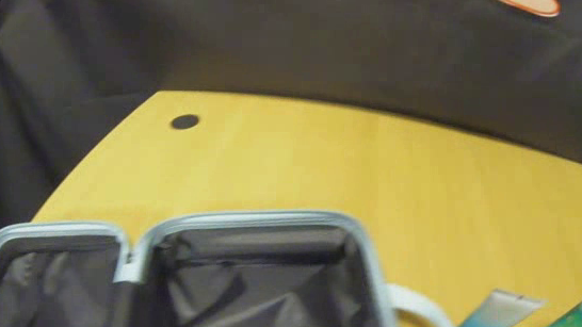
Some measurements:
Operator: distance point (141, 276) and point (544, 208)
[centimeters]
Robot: 60.8
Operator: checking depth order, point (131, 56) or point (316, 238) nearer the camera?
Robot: point (316, 238)
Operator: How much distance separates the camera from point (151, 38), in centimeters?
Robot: 61.8
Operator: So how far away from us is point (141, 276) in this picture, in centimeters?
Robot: 27.1
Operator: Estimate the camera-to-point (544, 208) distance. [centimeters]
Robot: 47.1
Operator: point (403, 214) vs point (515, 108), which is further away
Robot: point (515, 108)
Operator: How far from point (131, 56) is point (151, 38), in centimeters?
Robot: 7.5
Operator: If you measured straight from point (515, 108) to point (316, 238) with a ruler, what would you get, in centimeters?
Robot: 50.8
